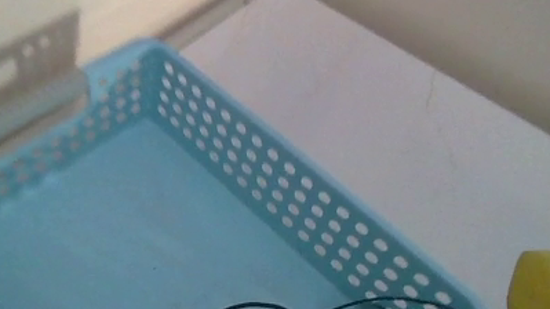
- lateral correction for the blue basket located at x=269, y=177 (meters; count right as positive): 0.025
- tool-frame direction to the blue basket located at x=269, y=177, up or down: down
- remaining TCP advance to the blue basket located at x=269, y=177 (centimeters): 24.3
